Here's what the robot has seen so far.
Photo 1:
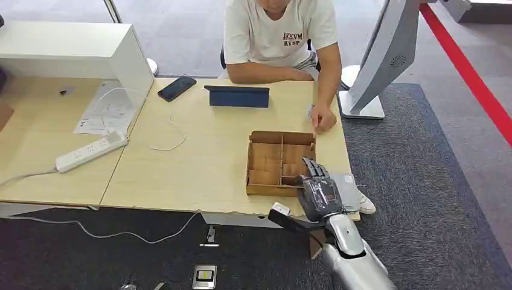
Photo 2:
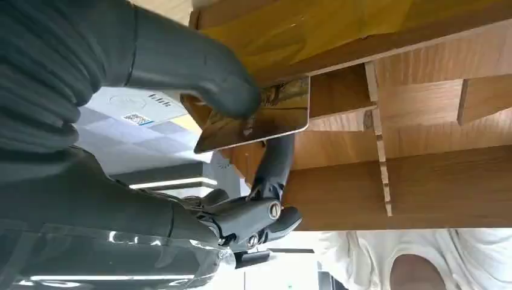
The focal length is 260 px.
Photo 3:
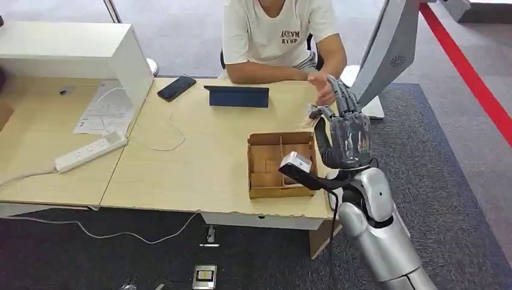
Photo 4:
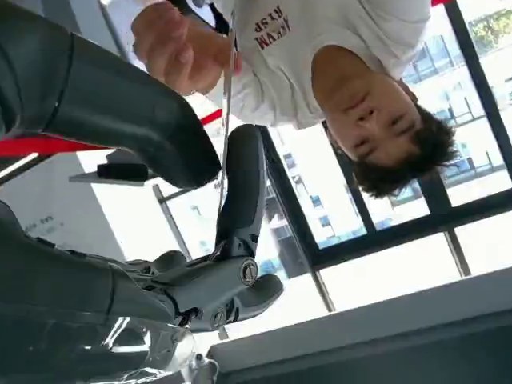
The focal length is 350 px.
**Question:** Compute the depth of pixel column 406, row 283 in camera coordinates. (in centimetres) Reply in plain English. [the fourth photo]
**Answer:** Pixel column 406, row 283 is at a depth of 362.9 centimetres.

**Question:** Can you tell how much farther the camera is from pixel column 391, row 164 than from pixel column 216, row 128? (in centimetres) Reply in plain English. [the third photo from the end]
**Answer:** The extra depth of pixel column 391, row 164 over pixel column 216, row 128 is 10.4 centimetres.

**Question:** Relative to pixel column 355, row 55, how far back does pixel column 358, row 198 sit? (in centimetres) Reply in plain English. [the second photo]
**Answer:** The depth offset of pixel column 358, row 198 relative to pixel column 355, row 55 is 11.8 centimetres.

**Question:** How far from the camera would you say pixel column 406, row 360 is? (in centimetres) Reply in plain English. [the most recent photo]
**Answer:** Pixel column 406, row 360 lies at roughly 307.6 centimetres from the camera.

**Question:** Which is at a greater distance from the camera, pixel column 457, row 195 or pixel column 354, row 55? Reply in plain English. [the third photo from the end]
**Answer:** Comparing pixel column 457, row 195 with pixel column 354, row 55, the object at greater depth is pixel column 457, row 195.

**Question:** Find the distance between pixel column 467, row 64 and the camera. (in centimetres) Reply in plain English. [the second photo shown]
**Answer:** Pixel column 467, row 64 appears at a camera distance of 13.4 centimetres.

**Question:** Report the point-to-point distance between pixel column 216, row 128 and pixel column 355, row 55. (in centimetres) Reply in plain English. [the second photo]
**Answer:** distance from pixel column 216, row 128 to pixel column 355, row 55 is roughly 7.3 centimetres

